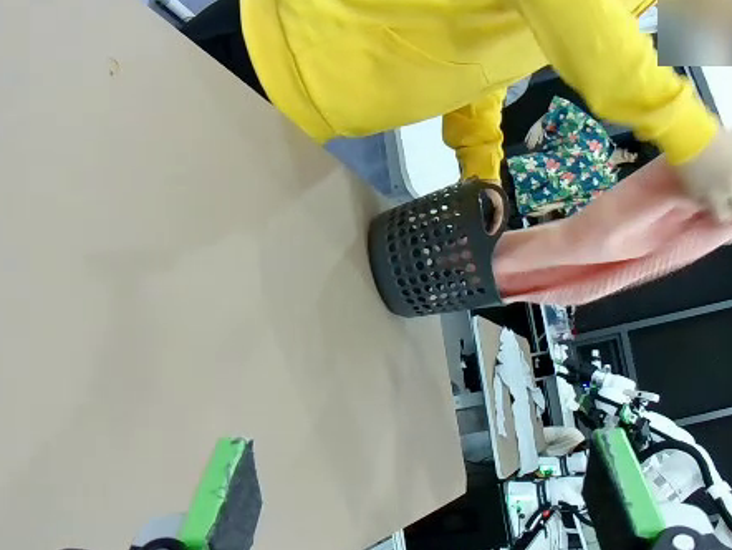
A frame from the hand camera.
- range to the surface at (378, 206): 42.7 inches
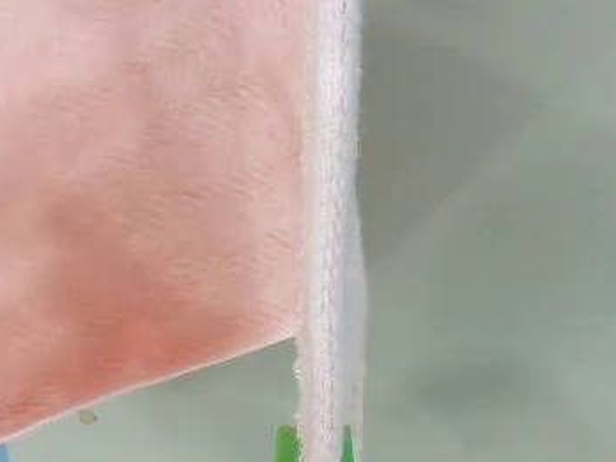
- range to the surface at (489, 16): 16.8 inches
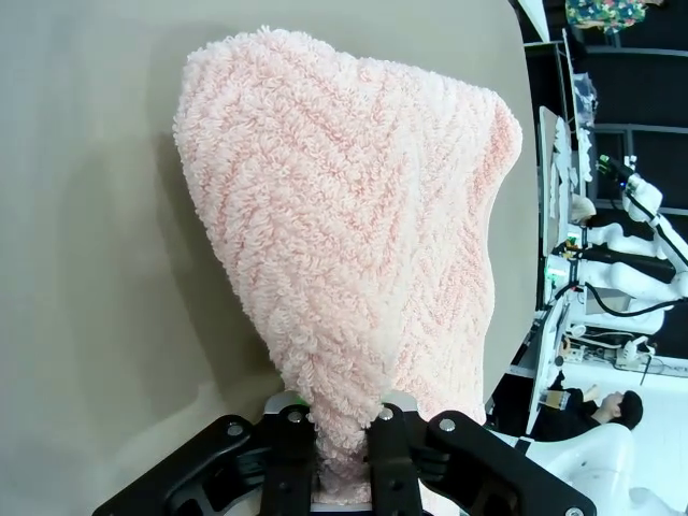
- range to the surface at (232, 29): 5.4 inches
